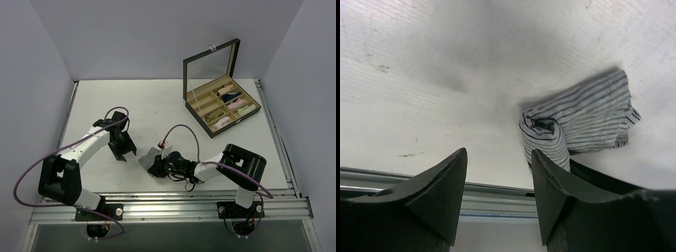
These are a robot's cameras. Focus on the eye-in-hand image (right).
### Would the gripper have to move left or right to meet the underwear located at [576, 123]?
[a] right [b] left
[a] right

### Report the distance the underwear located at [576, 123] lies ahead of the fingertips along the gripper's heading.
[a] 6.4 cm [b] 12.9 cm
[a] 6.4 cm

